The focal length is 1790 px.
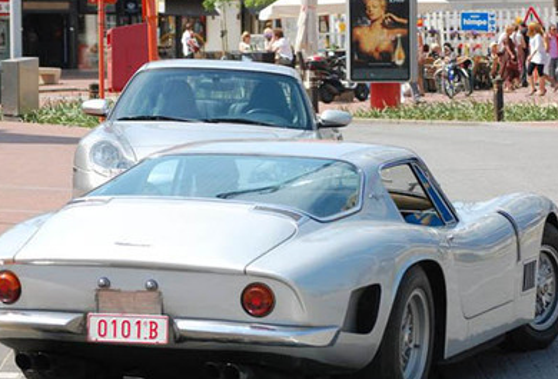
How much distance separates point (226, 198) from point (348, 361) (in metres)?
1.12

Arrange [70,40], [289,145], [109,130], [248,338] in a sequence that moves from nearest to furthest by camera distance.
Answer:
[248,338], [289,145], [109,130], [70,40]

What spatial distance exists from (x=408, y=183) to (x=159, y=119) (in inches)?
246

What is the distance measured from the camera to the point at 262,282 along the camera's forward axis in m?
6.94

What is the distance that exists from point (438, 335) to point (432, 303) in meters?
0.17

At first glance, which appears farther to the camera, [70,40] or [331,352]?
[70,40]

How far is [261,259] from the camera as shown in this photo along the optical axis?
23.0 ft

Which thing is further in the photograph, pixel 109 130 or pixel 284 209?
pixel 109 130

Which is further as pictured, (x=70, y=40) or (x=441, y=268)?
(x=70, y=40)

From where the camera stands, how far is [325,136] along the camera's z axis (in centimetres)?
1557

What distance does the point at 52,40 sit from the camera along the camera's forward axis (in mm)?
78908

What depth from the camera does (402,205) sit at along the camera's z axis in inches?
335

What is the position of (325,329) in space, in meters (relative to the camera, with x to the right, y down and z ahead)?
(0.18, 0.54, 6.94)

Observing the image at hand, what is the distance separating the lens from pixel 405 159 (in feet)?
28.2

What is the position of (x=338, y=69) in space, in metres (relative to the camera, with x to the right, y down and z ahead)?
(1.48, -2.99, 44.51)

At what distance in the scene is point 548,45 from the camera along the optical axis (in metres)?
46.8

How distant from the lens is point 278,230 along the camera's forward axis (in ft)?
23.9

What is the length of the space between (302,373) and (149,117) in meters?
7.79

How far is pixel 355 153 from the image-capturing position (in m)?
8.28

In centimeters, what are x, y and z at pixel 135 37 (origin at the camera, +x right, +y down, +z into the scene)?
(-215, -227, 2682)

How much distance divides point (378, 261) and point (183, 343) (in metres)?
0.87

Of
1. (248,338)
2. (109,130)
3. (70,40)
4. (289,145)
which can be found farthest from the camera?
(70,40)

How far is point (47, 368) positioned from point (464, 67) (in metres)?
39.5
